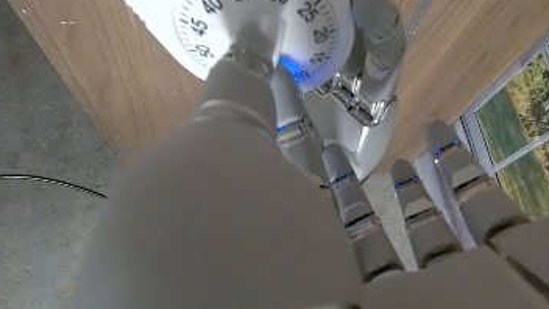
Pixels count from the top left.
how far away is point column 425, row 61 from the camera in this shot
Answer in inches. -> 22.8 in
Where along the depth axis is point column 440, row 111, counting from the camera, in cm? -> 74.1 cm
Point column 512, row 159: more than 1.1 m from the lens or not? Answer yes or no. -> no
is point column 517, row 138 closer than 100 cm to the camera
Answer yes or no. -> yes
